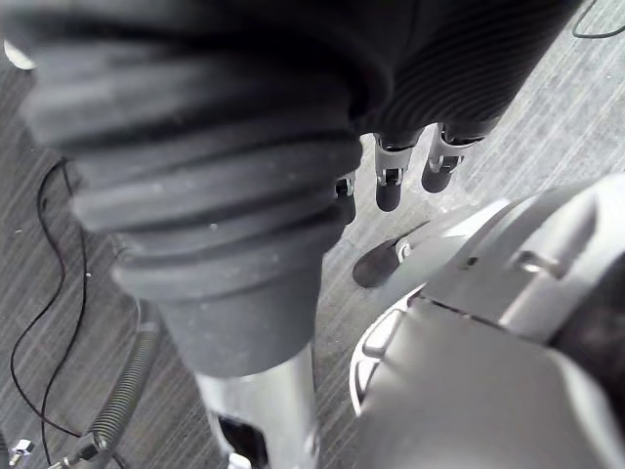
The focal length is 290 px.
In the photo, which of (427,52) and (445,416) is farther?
(445,416)

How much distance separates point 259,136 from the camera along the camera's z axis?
5.0cm

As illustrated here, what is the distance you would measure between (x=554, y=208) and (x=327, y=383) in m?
0.56

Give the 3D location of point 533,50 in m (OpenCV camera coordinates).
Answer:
(0.059, -0.051, 0.075)

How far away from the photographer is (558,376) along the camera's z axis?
0.266 feet

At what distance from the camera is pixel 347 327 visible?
0.59 m

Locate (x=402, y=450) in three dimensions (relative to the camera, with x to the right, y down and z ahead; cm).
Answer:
(3.2, 6.7, 9.7)

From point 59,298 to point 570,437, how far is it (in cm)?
91.6

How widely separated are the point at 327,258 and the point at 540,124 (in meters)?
0.47

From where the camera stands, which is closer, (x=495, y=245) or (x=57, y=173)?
(x=495, y=245)

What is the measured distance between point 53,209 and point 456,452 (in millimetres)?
916

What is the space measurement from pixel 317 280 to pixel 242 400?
3.3 centimetres

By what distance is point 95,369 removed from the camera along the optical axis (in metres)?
0.69

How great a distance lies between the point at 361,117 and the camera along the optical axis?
7.3 centimetres

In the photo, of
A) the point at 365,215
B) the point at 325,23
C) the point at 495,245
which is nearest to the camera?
the point at 325,23

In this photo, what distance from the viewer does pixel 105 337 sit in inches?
26.98

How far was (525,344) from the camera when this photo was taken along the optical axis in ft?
0.30

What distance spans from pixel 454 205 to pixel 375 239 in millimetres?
161

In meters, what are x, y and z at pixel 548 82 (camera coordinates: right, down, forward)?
(0.452, -0.305, 0.539)

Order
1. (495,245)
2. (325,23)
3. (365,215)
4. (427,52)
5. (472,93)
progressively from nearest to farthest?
(325,23) < (427,52) < (472,93) < (495,245) < (365,215)

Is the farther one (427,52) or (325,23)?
(427,52)

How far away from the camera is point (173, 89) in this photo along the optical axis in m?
0.04

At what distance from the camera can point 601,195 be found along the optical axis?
0.408ft
